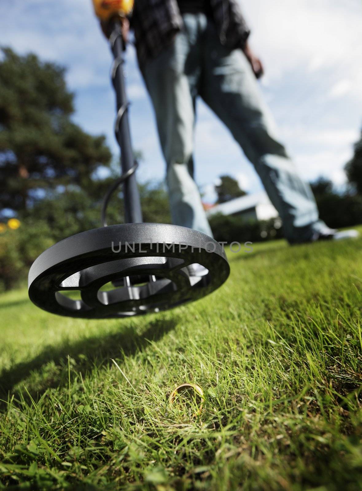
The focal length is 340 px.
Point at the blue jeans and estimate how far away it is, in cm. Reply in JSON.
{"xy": [236, 112], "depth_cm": 137.6}
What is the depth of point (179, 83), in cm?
124.6
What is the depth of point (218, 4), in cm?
133.7
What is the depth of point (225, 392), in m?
0.582
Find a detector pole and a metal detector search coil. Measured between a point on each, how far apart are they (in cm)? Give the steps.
Detector pole: pixel (124, 127), depth ≈ 102.0 cm
Metal detector search coil: pixel (133, 264), depth ≈ 70.1 cm
Gap in the image plane ≈ 39.6 cm
Depth gap = 102.0 − 70.1 = 31.9 cm
Total distance = √(gap in the image plane² + depth gap²) = √(39.6² + 31.9²) = 50.9 cm
